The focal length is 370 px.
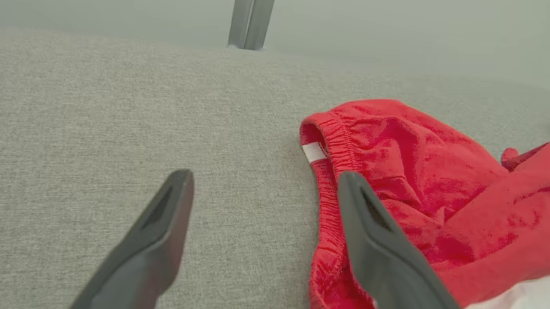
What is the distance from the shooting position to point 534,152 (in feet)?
0.959

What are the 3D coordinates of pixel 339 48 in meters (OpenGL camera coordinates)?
(0.139, 0.230, -0.803)

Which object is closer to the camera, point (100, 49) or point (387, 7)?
point (100, 49)

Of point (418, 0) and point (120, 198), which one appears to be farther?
point (418, 0)

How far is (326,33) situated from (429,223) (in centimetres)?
63.1

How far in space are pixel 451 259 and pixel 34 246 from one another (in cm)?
23.6

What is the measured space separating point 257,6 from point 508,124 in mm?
471

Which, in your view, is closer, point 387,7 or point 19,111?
point 19,111

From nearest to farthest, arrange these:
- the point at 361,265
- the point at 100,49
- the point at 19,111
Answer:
the point at 361,265 → the point at 19,111 → the point at 100,49

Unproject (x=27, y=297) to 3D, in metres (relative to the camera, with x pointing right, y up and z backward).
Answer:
(-0.117, -0.068, -0.163)

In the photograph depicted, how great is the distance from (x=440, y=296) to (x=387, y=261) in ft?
0.039

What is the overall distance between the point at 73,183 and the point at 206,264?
0.096 meters

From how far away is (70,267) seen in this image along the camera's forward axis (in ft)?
0.584

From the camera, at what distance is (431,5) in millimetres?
792

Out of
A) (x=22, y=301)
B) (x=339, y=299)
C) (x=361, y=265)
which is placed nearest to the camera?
(x=361, y=265)

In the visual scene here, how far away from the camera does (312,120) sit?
0.271 m

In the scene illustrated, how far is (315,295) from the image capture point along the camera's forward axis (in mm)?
180

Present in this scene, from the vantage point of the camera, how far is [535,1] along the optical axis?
2.787 ft

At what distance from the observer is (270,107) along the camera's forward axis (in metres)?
0.333

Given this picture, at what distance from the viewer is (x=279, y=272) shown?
20.8 centimetres

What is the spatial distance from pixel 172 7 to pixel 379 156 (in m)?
0.556

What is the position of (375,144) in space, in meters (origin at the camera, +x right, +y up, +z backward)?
(0.070, 0.007, -0.258)

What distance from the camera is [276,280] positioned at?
20.4cm
